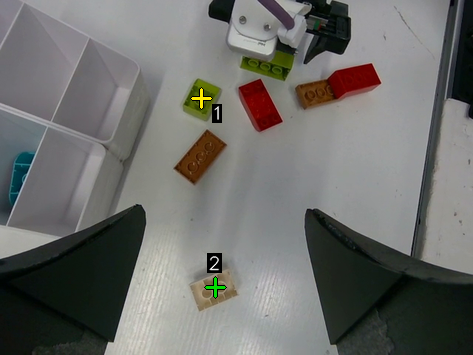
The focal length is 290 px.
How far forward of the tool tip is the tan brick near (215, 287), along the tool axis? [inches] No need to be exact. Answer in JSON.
{"result_in": 1}
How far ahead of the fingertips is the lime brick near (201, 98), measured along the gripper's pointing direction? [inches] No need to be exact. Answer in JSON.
{"result_in": 9}
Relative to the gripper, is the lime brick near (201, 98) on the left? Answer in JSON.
{"result": true}
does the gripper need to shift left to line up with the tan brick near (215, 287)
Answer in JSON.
{"result": true}
